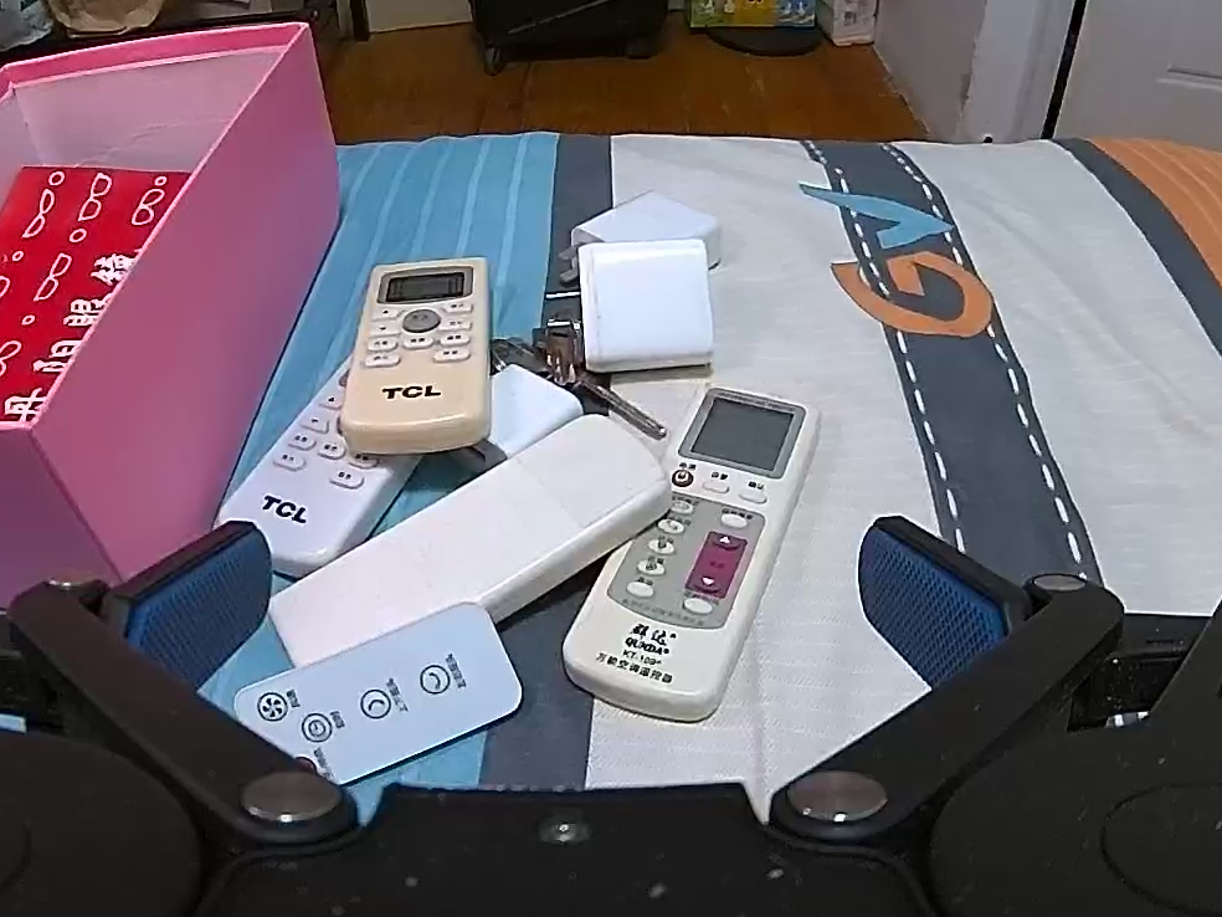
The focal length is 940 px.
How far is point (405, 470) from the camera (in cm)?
36.3
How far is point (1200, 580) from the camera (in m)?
0.296
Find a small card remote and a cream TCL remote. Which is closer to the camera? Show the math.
Small card remote: pixel (426, 684), depth ≈ 28.4 cm
Cream TCL remote: pixel (420, 380), depth ≈ 36.6 cm
Compare the depths: 28.4 < 36.6
Answer: small card remote
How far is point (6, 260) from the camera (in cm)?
46.4
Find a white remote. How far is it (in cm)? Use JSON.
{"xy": [661, 628], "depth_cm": 29.7}
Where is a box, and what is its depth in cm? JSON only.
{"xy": [116, 476], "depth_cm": 28.6}
